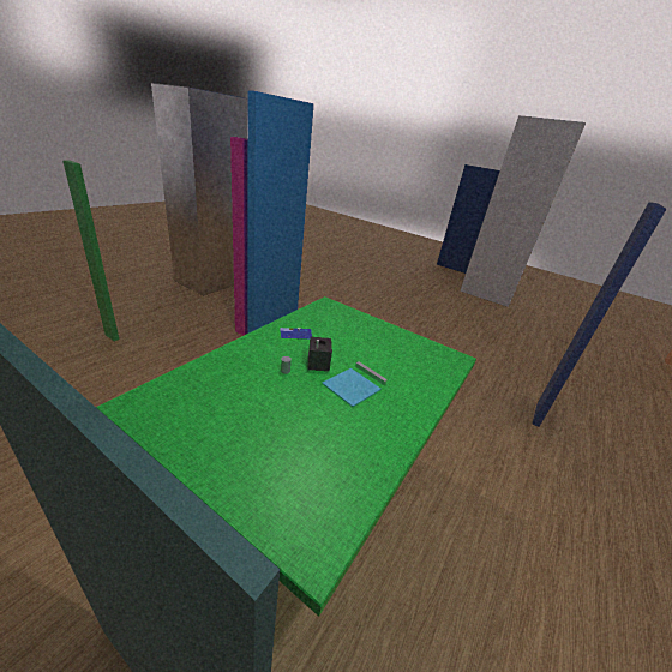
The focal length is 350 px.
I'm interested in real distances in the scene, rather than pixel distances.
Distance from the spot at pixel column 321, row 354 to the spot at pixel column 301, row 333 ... 18.0 cm
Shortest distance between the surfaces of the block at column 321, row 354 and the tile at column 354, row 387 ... 2.5 cm
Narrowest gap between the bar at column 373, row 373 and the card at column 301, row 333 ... 15.7 cm
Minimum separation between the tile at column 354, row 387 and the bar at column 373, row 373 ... 1.9 cm
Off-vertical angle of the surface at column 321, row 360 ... 0°
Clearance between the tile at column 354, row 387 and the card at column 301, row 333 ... 15.9 cm
